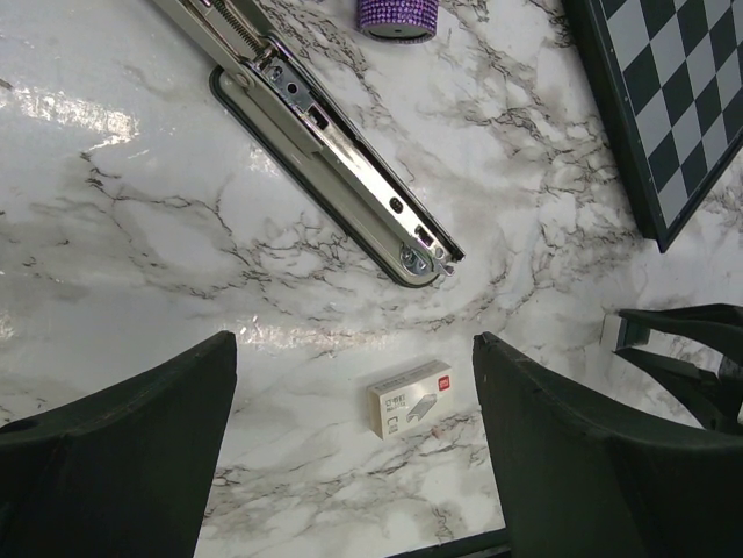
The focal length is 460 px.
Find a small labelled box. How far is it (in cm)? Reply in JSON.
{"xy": [413, 398], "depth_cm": 27.3}
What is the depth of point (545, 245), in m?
0.330
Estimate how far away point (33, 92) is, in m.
0.165
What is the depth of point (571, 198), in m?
0.335
